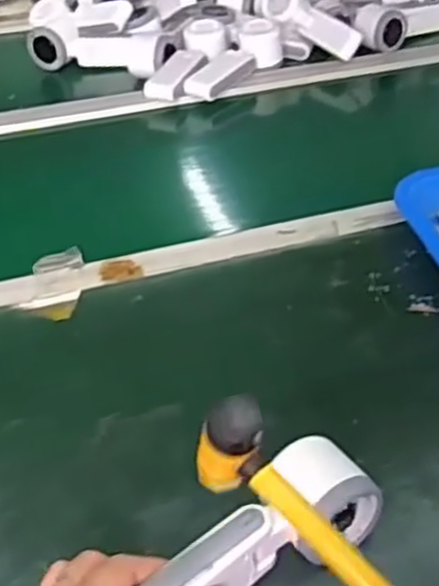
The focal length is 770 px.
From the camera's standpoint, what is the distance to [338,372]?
57.1 centimetres

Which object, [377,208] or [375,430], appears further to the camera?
[377,208]

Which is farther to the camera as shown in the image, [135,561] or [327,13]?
[327,13]

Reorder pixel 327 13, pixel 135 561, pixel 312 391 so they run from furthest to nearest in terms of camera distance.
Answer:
pixel 327 13 > pixel 312 391 > pixel 135 561

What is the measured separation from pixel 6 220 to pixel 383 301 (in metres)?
1.228

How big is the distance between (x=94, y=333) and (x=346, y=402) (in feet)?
0.700

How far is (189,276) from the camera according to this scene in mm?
683

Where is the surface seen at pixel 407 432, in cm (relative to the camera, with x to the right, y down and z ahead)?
(13.1, 9.8, 52.8)

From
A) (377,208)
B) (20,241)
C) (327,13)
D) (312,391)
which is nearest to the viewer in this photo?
(312,391)

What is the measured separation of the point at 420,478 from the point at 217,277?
25.9 cm

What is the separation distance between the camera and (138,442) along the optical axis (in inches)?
21.47

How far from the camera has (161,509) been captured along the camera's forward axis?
19.85 inches

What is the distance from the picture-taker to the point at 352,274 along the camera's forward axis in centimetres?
66.8

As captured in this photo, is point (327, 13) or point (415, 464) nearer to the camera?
point (415, 464)

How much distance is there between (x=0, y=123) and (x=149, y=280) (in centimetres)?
42.3

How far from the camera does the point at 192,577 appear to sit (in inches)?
16.10

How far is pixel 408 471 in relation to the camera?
504 mm

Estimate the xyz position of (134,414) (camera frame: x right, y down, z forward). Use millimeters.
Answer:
(-62, 89, 563)

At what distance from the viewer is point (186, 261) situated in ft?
2.297

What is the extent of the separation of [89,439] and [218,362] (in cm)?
11.1

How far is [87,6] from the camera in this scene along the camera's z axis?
1.086 meters

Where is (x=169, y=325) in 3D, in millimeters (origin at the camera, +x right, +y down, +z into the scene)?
(-41, 27, 626)

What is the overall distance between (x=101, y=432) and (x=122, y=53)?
646 millimetres
